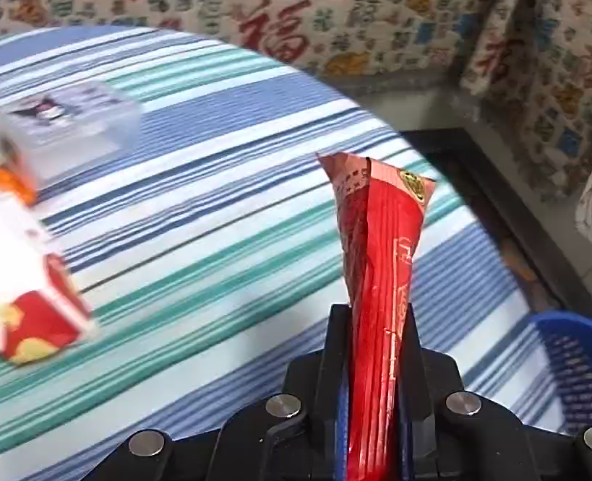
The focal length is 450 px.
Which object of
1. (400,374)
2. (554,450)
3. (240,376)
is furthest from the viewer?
(240,376)

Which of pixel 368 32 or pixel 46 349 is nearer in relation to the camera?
pixel 46 349

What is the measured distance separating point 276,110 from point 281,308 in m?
0.174

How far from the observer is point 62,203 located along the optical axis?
247mm

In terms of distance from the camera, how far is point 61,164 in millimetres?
223

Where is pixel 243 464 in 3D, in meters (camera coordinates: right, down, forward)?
(-0.010, 0.037, 0.068)

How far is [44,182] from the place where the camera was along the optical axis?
0.731ft

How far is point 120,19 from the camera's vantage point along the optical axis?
54.8 cm

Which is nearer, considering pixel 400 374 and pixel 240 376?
pixel 400 374

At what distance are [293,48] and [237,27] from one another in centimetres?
10.3

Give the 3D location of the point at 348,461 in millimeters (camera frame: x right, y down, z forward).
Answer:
(9, 47, 85)

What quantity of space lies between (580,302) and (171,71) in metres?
0.807

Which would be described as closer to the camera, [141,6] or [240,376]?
[240,376]

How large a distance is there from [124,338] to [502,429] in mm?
178

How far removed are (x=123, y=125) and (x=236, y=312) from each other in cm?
13.7

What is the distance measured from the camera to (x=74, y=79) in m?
0.330

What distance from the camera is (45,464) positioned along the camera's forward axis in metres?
0.154

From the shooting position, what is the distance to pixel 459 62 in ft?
2.688

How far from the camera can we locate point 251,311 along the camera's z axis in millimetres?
221

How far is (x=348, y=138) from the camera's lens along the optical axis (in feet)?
1.067

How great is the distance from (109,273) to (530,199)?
832mm

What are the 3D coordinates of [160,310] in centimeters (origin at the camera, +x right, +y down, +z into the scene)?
(-6.8, 3.5, 21.4)

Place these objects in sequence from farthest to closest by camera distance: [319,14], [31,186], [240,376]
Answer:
[319,14] → [31,186] → [240,376]
